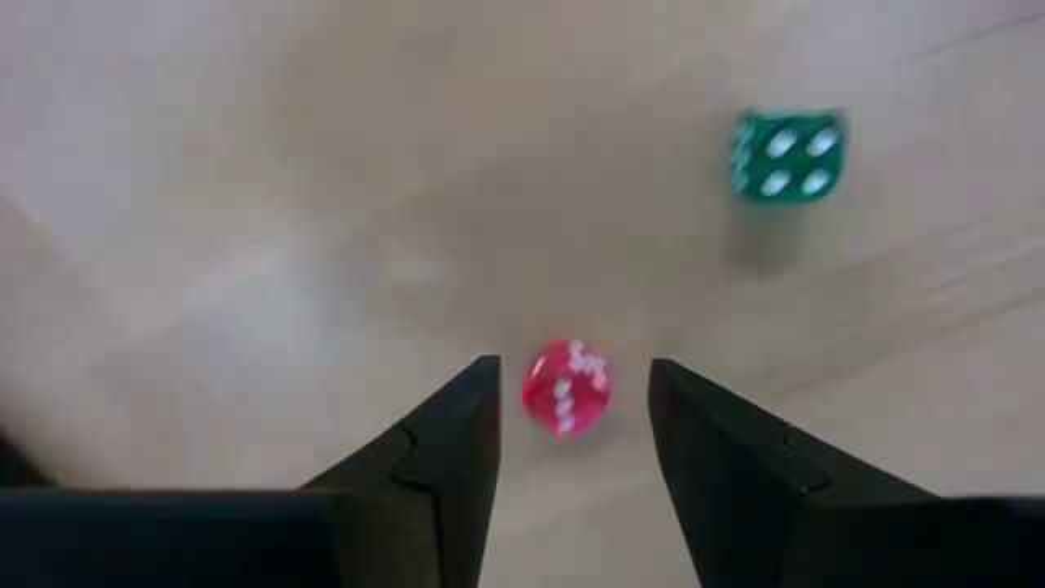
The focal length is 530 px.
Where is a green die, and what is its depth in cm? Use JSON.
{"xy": [786, 155], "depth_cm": 8.0}
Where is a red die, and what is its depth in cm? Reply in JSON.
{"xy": [565, 387], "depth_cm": 10.1}
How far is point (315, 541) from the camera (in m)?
0.04
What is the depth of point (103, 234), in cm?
11.1
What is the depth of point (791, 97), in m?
0.09
